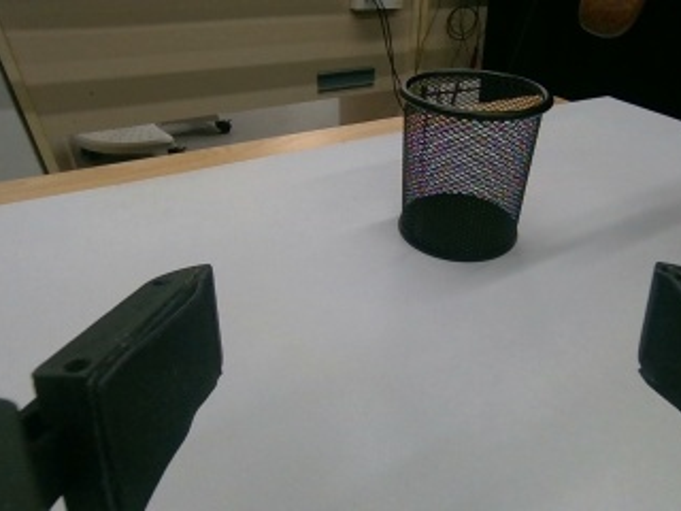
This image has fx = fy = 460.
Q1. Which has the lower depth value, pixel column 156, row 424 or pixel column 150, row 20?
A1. pixel column 156, row 424

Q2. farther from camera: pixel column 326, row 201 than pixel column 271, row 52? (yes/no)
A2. no

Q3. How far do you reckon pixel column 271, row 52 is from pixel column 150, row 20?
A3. 12.8 in

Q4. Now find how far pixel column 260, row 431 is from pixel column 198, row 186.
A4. 9.5 in

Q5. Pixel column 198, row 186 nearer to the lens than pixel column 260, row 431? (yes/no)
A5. no

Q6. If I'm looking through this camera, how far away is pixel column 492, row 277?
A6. 10.9 in

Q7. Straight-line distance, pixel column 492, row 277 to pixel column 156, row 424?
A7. 9.4 in

